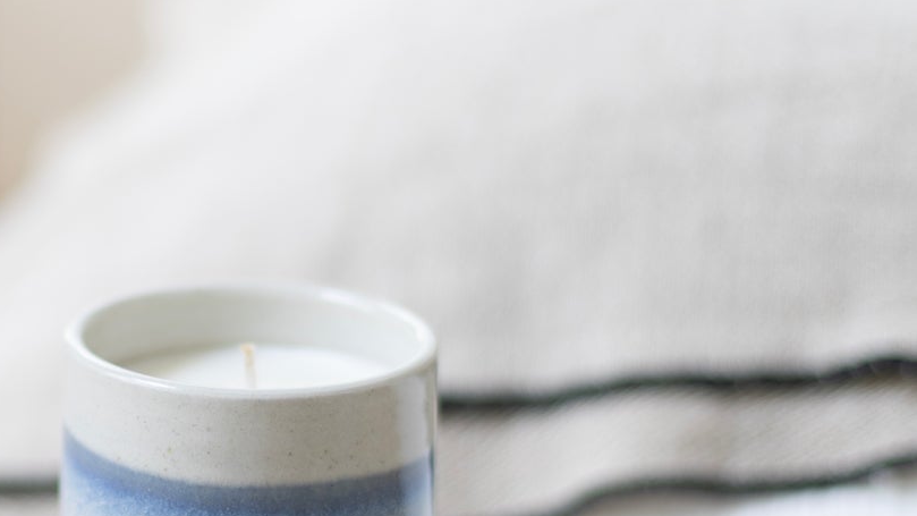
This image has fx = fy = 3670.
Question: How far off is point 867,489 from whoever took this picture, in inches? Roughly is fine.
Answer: Maybe 38 in.

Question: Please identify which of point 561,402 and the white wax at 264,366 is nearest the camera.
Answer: The nearer one is the white wax at 264,366.

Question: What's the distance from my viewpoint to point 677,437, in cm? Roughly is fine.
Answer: Close to 98 cm.

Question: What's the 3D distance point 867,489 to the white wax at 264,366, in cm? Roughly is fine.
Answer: Best guess: 22 cm.

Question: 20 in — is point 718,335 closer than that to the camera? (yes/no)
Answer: No.

